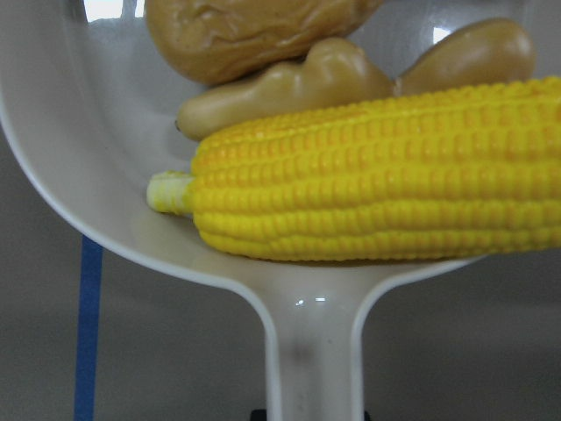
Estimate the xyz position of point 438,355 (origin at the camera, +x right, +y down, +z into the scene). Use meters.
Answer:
(0.081, 0.073, 0.209)

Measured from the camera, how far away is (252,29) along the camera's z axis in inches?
5.48

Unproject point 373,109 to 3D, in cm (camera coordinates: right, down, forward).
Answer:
(2.7, -3.1, 12.0)

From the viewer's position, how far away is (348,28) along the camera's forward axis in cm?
14.8

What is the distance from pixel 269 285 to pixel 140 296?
98mm

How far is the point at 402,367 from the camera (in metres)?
0.210

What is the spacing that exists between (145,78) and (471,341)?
0.660 feet

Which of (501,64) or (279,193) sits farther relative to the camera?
(501,64)

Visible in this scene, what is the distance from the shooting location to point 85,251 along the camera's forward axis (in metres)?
0.198

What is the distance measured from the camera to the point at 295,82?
0.141 meters

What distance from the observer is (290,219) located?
12.0 cm

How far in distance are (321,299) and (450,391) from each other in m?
0.128

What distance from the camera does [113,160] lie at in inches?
6.58

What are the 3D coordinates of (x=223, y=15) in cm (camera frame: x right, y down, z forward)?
(-1.9, -6.6, 13.7)

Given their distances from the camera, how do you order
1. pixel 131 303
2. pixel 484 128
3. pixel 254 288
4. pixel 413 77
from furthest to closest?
pixel 131 303 → pixel 413 77 → pixel 254 288 → pixel 484 128

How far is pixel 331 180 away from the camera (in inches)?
4.45

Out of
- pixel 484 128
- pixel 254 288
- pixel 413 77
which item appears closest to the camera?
pixel 484 128

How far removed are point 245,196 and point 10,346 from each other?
0.540 feet

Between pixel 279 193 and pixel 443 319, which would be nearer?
pixel 279 193

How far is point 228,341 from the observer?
0.675 feet

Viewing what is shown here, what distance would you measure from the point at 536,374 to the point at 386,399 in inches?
3.14

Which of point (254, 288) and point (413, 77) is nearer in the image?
point (254, 288)

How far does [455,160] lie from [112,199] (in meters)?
0.115
